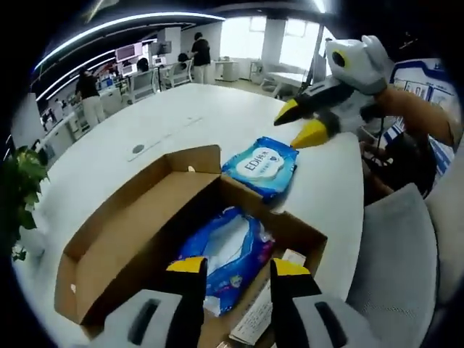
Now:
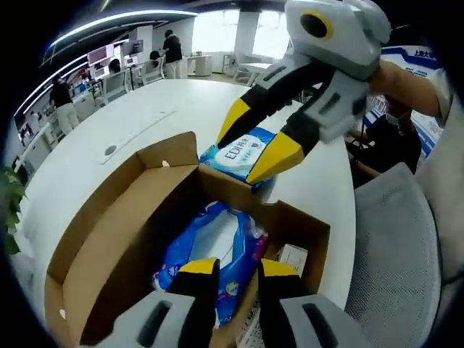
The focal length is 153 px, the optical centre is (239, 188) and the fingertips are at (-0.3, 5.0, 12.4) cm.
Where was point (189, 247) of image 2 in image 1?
[204, 243]
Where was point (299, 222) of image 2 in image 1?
[301, 232]
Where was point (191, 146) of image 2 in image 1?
[215, 157]
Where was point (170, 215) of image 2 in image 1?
[191, 214]
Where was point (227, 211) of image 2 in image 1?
[241, 216]
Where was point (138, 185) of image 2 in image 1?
[164, 185]
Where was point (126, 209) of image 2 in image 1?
[150, 205]
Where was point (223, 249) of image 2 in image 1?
[234, 247]
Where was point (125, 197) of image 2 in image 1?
[151, 194]
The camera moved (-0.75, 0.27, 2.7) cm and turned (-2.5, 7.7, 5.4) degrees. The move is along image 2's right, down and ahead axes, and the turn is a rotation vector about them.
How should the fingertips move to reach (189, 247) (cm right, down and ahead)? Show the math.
Match in image 1: (204, 243)
Lens distortion: small
With the camera's turn undone = (204, 243) rotated by (2.5, -7.7, -5.4) degrees = (188, 242)
Parallax in y = 242 - 247 = -5 px, too small to triangulate
Estimated depth ≈ 13.7 cm
Right of the camera ≈ -4.9 cm
Down from the camera ≈ 5.8 cm
From the fingertips = (right, down, depth) - fingertips = (-4.9, 5.8, 13.7) - (-0.3, 5.0, 12.4) = (-4.6, 0.8, 1.3) cm
Would the fingertips close on that exact spot? maybe
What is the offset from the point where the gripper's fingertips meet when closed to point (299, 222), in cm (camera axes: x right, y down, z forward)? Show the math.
Match in image 1: (301, 232)
Lens distortion: too large to triangulate
Estimated depth ≈ 14.2 cm
Right of the camera ≈ 6.0 cm
Down from the camera ≈ 3.4 cm
From the fingertips = (right, down, depth) - fingertips = (6.0, 3.4, 14.2) - (-0.3, 5.0, 12.4) = (6.3, -1.6, 1.8) cm
Would the fingertips close on that exact spot? no
